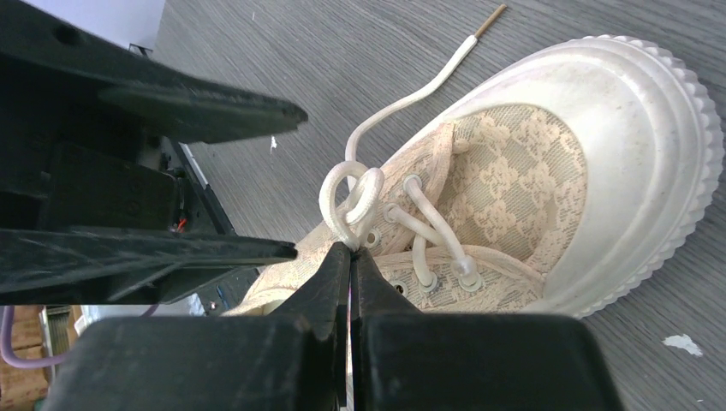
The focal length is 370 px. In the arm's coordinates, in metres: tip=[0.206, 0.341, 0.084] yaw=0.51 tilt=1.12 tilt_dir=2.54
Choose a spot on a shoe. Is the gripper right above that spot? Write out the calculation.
Shoe: at (556, 175)
Going straight down, the gripper lands at: (351, 254)
Error right in the image ≈ 0.070 m
Error up in the image ≈ 0.027 m
Image right, in the arm's axes = (cos(yaw), sin(yaw)) = (cos(0.51), sin(0.51)) = (0.873, 0.488)
Image up, in the arm's axes = (-sin(yaw), cos(yaw)) = (-0.488, 0.873)
Move = error right × image right + error up × image up = 0.070 × (0.873, 0.488) + 0.027 × (-0.488, 0.873) = (0.048, 0.058) m
New position = tip + move = (0.206, 0.341) + (0.048, 0.058) = (0.254, 0.399) m
Distance to move = √(0.048² + 0.058²) = 0.075 m
Lined up (within 0.02 m)? 0.075 ≥ 0.02, so no
